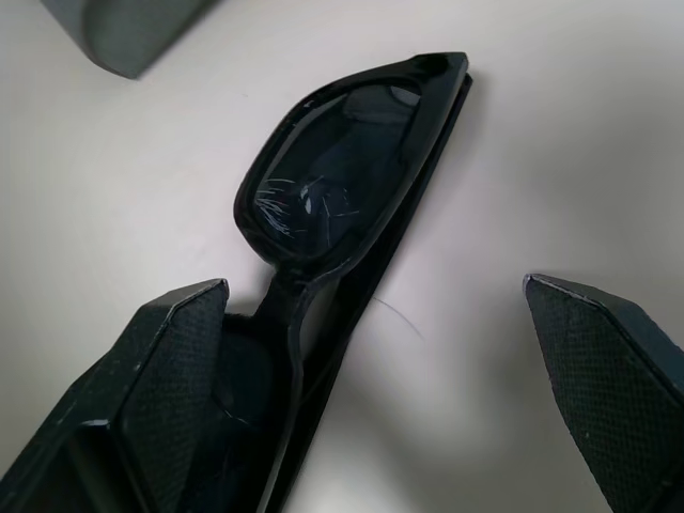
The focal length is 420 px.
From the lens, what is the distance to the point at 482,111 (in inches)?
4.81

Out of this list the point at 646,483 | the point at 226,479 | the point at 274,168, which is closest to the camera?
the point at 646,483

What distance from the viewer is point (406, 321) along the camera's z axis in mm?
110

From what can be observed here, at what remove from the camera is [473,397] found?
101mm

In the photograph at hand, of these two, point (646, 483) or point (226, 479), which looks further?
point (226, 479)

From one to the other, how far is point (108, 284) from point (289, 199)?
2.64 inches

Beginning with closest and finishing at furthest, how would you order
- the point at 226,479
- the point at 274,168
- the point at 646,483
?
1. the point at 646,483
2. the point at 226,479
3. the point at 274,168

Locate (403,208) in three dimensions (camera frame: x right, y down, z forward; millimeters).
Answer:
(18, -13, 116)

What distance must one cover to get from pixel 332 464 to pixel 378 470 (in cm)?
1.1

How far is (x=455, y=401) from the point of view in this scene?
0.102m

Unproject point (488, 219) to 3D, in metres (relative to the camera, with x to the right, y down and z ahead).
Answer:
(0.041, -0.010, 0.114)

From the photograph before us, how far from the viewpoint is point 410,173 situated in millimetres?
105

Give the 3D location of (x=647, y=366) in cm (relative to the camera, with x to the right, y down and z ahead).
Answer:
(4.6, 1.6, 6.2)

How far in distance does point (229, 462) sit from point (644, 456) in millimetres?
74

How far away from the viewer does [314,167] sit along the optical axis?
0.370 feet

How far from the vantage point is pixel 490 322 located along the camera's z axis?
106 mm

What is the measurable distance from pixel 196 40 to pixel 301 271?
11.1cm

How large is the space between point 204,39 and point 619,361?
162 mm

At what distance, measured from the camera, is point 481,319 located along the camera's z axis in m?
0.106

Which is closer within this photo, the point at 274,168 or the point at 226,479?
the point at 226,479

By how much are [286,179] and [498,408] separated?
0.257 ft

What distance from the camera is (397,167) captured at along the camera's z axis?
10.6 centimetres
